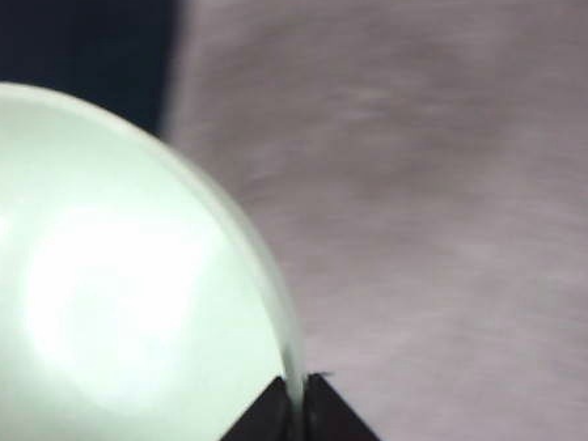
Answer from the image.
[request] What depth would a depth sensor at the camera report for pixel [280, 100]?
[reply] 26.5 cm
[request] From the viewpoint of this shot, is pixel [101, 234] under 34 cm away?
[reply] yes
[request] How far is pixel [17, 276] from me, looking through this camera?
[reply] 16.7 cm
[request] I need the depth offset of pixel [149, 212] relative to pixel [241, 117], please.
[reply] -11.5 cm
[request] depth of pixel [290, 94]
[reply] 26.4 cm
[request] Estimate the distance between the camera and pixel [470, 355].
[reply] 26.2 cm
